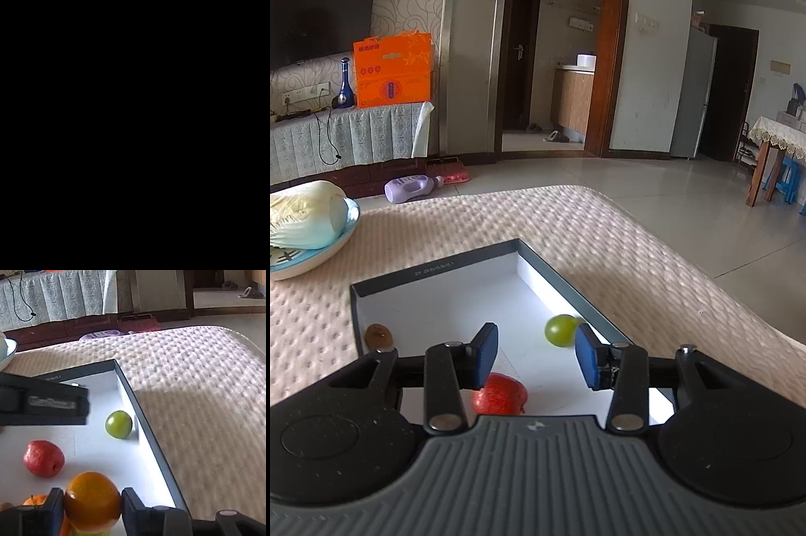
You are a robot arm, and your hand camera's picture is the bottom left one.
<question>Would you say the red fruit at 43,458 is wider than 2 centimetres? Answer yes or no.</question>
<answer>yes</answer>
